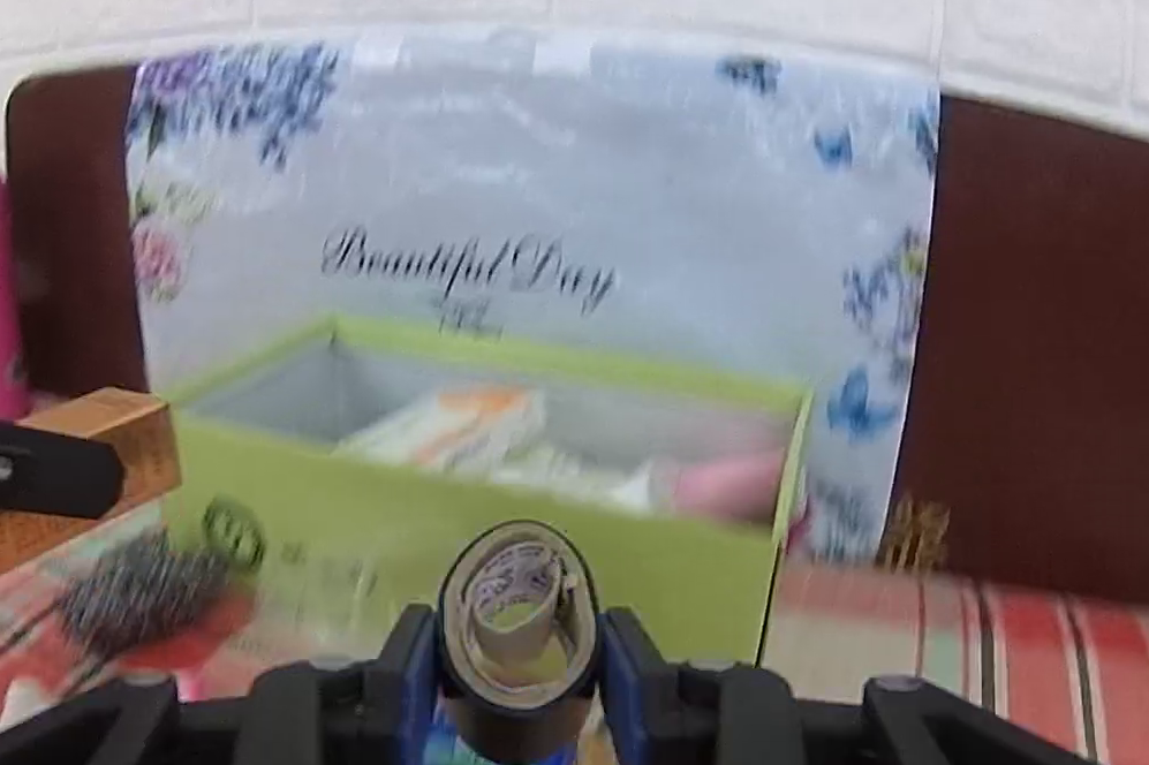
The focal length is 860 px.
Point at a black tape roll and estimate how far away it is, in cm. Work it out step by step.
Location: (521, 637)
Opposite edges: (509, 522), (528, 764)
Span in pixels = √((528 - 509)² + (764 - 522)²) = 243 px
Actual span ≈ 4.0 cm
Depth = focal length · actual span / span in pixels = 860 · 4.0 / 243 = 14.2 cm
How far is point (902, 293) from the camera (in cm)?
37.9
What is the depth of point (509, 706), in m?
0.121
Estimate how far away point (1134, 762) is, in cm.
26.4
